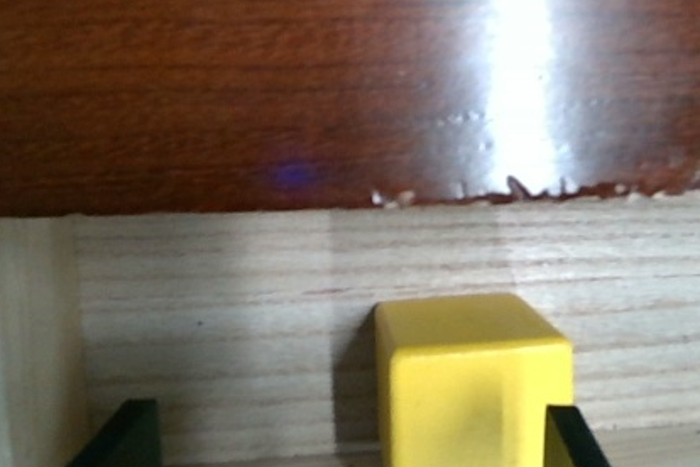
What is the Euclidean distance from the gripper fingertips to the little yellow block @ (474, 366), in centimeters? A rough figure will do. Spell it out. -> Three centimetres
